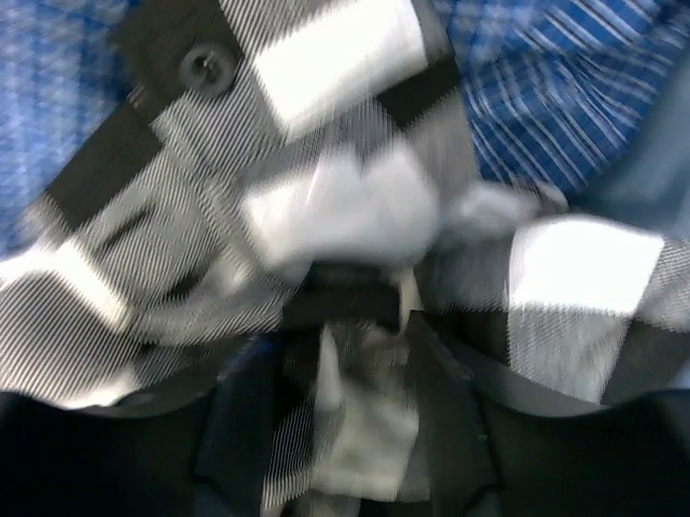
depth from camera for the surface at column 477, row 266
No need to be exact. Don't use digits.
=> twelve centimetres
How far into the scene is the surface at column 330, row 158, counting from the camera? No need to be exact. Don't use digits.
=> ten centimetres
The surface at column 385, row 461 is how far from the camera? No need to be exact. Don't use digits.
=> thirteen centimetres
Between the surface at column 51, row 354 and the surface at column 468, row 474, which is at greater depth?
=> the surface at column 51, row 354
